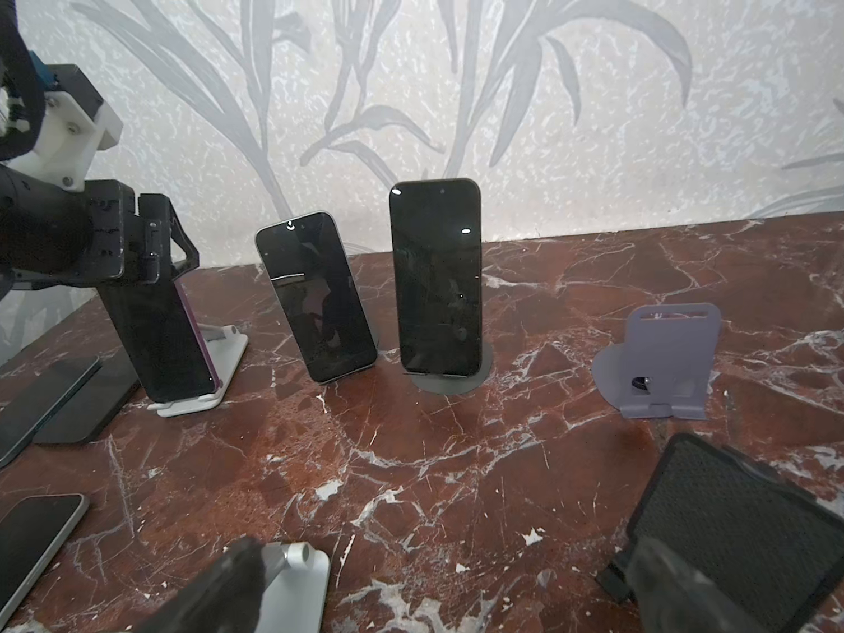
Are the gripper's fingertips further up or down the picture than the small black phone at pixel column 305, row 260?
In the picture, the gripper's fingertips appear further down.
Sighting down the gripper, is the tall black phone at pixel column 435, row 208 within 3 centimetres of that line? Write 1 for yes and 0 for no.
0
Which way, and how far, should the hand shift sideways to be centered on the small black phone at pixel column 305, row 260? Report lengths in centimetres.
Something like 12.0 centimetres to the left.
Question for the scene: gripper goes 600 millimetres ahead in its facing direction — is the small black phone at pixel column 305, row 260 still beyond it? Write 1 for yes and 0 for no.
0
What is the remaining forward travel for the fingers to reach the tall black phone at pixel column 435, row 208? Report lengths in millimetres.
Close to 236 millimetres.
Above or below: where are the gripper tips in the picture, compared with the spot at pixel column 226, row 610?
The gripper tips appear above the spot at pixel column 226, row 610 in the picture.
